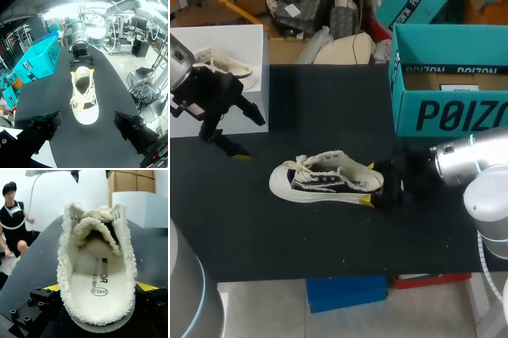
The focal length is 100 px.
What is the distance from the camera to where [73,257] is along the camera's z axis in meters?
0.112

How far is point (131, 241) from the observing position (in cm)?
22.3

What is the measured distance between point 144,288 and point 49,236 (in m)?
0.306

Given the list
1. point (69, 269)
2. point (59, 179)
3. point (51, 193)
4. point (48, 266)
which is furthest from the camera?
point (51, 193)

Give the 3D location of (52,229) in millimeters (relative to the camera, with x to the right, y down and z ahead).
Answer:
(-129, -94, 371)

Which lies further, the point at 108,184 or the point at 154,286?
the point at 108,184

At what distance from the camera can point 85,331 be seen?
0.077 m

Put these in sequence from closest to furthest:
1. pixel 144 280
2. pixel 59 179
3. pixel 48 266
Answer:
pixel 144 280 < pixel 48 266 < pixel 59 179

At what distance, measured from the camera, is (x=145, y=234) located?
25.2 centimetres

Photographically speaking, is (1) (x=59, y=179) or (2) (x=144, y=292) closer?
(2) (x=144, y=292)

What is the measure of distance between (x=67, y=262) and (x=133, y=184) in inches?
61.51

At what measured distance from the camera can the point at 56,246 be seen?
24.1 cm

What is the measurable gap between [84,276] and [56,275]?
73 mm

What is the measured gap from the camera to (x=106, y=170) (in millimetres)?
183

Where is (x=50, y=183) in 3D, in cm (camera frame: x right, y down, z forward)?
(-58.8, -105.3, 114.7)

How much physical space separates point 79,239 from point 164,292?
11.6 cm

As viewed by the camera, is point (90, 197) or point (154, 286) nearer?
point (154, 286)

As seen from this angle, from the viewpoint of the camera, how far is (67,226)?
0.100 m

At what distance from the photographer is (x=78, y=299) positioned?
75mm

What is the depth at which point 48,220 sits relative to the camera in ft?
4.840

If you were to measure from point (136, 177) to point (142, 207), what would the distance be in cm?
130.3

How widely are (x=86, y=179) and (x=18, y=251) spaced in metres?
1.320

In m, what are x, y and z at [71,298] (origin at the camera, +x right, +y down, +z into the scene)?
(-0.010, 0.033, 0.066)
